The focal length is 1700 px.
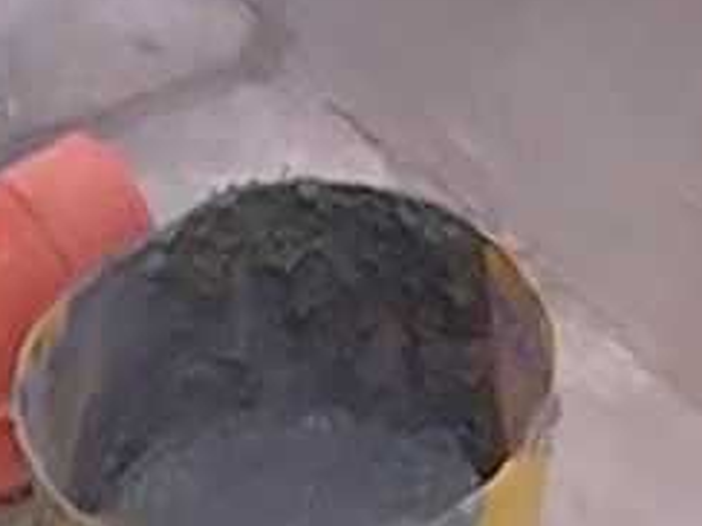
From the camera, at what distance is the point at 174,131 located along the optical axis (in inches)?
34.67

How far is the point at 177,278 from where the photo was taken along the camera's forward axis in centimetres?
58.3

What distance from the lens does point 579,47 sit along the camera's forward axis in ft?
2.286

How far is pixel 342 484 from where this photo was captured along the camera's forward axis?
63.9 centimetres

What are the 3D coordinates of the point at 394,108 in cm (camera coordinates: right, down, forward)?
(2.1, -7.4, 82.7)

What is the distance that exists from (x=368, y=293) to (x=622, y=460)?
16.1cm

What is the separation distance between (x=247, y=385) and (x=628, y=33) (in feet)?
0.662

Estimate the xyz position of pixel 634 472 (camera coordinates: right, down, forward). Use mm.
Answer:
(117, 86, 692)

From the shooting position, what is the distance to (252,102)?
34.30 inches

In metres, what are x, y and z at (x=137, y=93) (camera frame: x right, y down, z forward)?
(-0.112, -0.088, 0.904)

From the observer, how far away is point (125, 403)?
1.983 ft

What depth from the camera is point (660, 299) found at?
2.466 feet

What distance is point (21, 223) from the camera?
0.620 m

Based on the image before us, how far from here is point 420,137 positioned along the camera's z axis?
817mm
